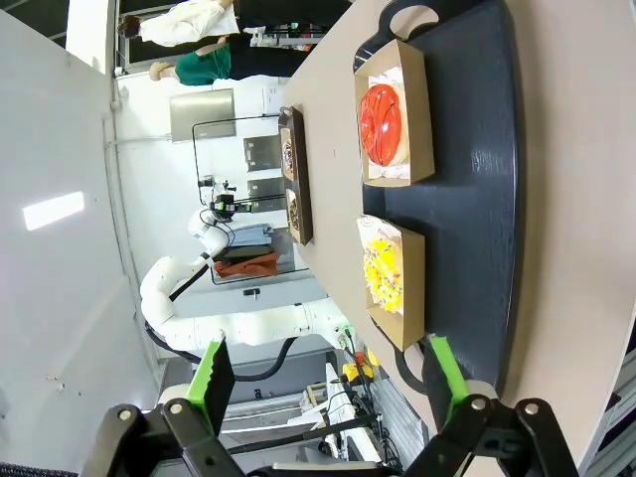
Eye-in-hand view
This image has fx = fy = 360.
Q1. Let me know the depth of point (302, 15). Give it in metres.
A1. 2.045

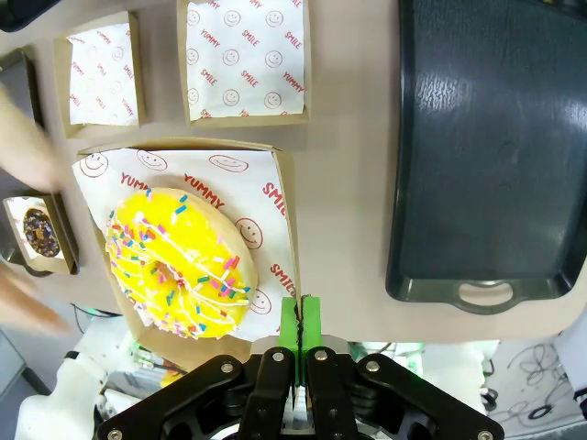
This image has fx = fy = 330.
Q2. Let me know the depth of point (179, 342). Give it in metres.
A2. 0.196

